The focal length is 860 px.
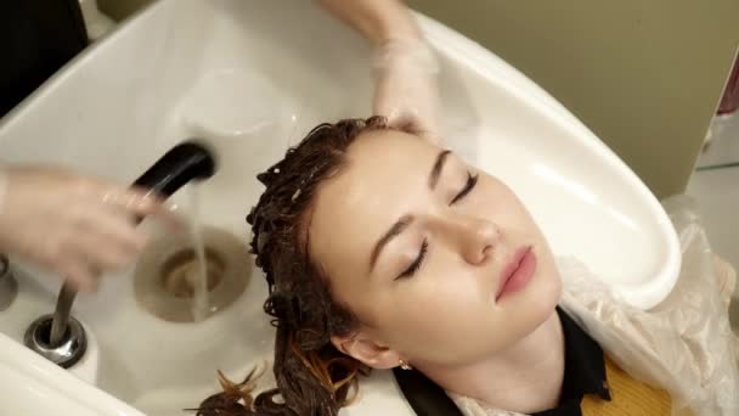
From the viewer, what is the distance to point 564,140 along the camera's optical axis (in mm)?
882

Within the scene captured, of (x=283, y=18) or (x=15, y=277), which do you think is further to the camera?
(x=283, y=18)

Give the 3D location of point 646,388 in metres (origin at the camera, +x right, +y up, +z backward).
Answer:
(0.27, -0.18, -0.85)

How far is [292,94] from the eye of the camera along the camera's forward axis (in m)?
1.02

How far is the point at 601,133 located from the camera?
114 centimetres

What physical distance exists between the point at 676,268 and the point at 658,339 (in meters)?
0.07

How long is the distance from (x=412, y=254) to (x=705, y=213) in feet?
2.90

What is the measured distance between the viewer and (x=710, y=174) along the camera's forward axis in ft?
4.71

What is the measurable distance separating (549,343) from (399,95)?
0.28m

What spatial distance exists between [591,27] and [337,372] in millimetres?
513

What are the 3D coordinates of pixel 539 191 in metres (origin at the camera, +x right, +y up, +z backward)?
(0.18, 0.02, -0.89)

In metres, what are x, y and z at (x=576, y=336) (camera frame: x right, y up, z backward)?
(0.20, -0.12, -0.83)

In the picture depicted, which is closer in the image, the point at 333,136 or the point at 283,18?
the point at 333,136

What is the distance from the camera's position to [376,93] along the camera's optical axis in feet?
2.87

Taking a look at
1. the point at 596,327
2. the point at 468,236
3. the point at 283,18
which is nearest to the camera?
the point at 468,236

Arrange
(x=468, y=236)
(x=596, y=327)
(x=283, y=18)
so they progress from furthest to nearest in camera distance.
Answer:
1. (x=283, y=18)
2. (x=596, y=327)
3. (x=468, y=236)

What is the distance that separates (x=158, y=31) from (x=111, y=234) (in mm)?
410

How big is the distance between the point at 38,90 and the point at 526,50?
59 cm

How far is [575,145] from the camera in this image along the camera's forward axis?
34.6 inches

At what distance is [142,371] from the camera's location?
88cm

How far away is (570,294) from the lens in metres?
0.84

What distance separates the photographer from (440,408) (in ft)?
2.57

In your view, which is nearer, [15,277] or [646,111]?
[15,277]
